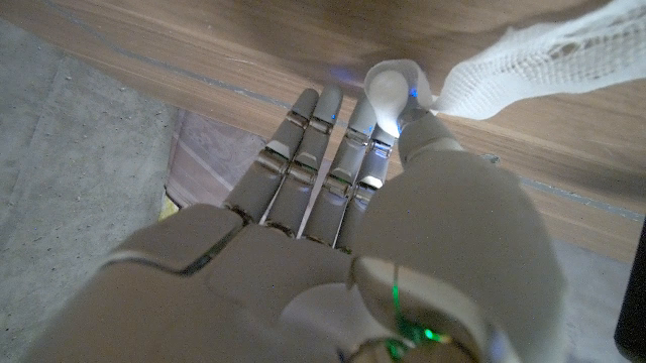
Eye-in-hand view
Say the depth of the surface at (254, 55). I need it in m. Approx. 0.163 metres
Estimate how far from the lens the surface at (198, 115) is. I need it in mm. Approx. 524 millimetres
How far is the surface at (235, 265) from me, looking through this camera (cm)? Approx. 6.0 centimetres
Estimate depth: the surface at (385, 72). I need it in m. Approx. 0.108 metres
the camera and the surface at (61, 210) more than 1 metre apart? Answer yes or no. No
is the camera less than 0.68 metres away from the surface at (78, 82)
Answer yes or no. Yes
